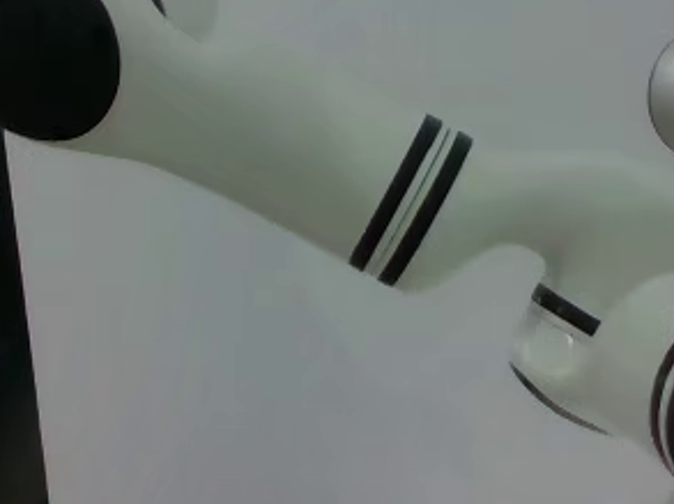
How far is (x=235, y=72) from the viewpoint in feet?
1.45

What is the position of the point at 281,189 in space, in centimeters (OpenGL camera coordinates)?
(-1.8, 2.0, -45.3)

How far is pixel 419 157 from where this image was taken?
45.8 cm

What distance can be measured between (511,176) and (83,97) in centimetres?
14.3

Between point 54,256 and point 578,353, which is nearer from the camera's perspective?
point 578,353

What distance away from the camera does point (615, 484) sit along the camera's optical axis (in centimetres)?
75.1

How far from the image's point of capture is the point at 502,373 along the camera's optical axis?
0.75 meters

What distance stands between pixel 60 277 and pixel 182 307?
6.8 centimetres

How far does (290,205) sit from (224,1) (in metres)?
0.29

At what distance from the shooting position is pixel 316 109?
1.476 ft

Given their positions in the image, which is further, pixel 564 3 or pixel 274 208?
pixel 564 3

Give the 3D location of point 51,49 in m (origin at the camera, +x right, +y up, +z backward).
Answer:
(-0.087, 0.062, -0.425)

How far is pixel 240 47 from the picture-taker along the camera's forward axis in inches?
17.69

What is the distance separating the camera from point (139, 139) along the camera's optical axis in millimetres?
442

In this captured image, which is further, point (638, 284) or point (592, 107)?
point (592, 107)

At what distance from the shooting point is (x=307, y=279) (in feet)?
2.45

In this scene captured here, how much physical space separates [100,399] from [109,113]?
0.36 metres

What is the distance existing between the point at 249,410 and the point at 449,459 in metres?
0.11

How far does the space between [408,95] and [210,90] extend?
0.964 ft

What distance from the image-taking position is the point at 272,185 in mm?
452

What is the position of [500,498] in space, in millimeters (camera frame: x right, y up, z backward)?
(89, -133, -758)
